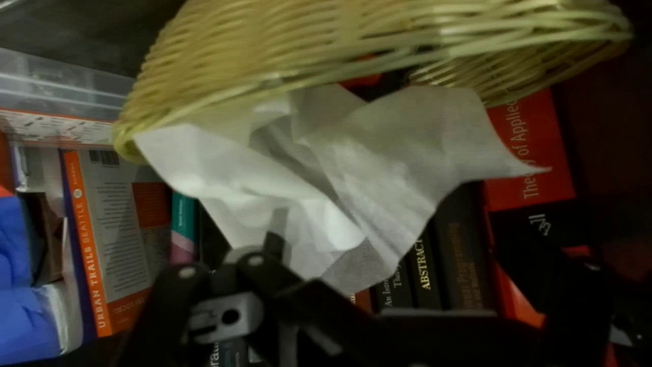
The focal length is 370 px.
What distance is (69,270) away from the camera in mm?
298

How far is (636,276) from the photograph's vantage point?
0.198 meters

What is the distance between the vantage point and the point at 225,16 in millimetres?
135

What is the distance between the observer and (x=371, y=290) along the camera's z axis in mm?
300

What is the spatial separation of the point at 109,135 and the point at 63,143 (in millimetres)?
34

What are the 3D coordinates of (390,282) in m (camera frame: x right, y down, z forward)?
(0.051, 0.077, 0.293)

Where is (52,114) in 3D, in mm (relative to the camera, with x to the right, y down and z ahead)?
(-158, -40, 215)

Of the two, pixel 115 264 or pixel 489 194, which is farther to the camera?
pixel 115 264

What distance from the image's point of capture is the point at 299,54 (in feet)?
0.361

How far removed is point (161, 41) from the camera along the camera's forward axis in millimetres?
159

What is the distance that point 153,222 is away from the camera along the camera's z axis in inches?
14.93

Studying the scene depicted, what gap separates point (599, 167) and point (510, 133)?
51 millimetres

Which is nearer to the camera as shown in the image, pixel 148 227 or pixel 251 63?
pixel 251 63

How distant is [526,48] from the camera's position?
18.1 centimetres

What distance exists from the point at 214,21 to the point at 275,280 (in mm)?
97

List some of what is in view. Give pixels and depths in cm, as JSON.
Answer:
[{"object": "basket", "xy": [306, 46], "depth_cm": 11.2}]

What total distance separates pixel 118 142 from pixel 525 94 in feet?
0.660

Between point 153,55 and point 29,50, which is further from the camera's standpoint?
point 29,50
